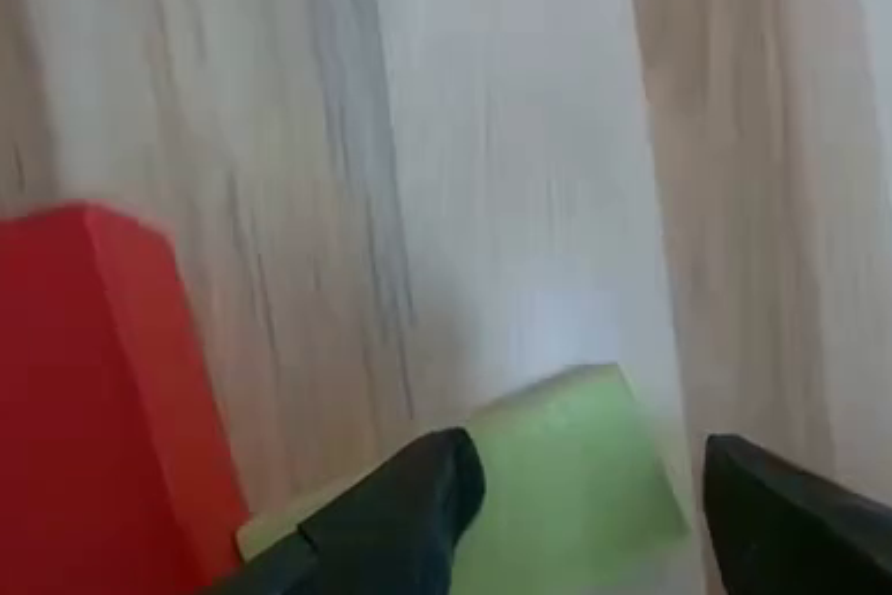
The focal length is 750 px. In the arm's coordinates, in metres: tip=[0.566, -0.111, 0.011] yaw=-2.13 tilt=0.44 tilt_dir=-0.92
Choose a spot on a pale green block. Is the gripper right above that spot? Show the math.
Pale green block: at (581, 510)
Where the gripper would land: (588, 466)
Gap right in the picture ≈ -0.001 m
Gap up in the picture ≈ -0.006 m
Picture right, in the arm's axes = (cos(yaw), sin(yaw)) = (cos(-2.13), sin(-2.13)) = (-0.531, -0.848)
Picture up, in the arm's axes = (-sin(yaw), cos(yaw)) = (0.848, -0.531)
Move = gap right × picture right + gap up × picture up = -0.001 × (-0.531, -0.848) + (-0.006) × (0.848, -0.531) = (-0.005, 0.004) m
Target = tip + move = (0.566, -0.111) + (-0.005, 0.004) = (0.561, -0.107) m
Length of the move = √((-0.005)² + 0.004²) = 0.006 m
Lined up (within 0.02 m)? 0.006 < 0.02, so yes
